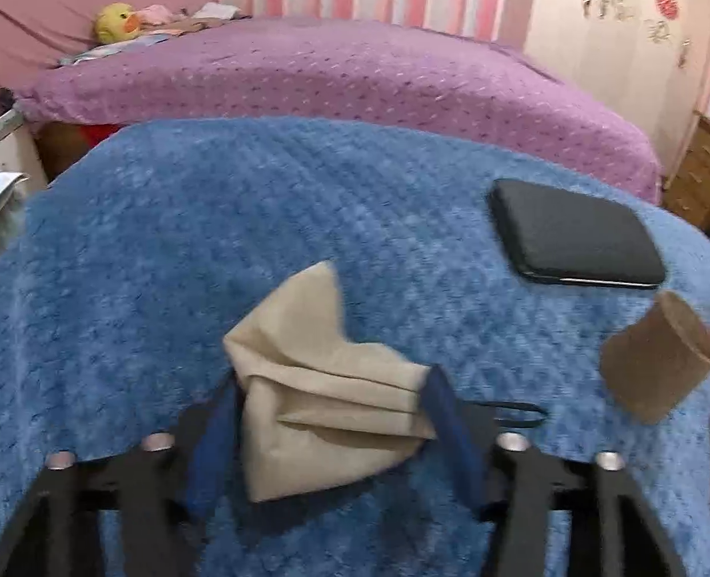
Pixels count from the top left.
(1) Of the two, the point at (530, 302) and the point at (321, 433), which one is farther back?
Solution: The point at (530, 302), it's more distant.
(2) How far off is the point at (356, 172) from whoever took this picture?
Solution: That's 22.5 centimetres.
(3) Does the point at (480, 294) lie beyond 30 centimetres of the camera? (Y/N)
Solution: N.
